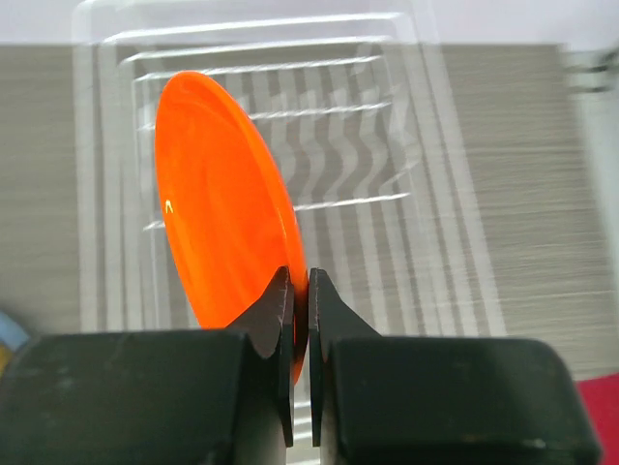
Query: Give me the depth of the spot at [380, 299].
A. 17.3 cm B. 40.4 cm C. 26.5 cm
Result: B.
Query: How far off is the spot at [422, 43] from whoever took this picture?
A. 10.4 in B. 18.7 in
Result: B.
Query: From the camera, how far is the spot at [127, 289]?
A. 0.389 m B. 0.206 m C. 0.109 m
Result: A.
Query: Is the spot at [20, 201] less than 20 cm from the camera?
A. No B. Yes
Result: A.
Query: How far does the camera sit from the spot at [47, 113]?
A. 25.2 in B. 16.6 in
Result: B.
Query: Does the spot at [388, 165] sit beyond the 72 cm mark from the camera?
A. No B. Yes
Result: A.
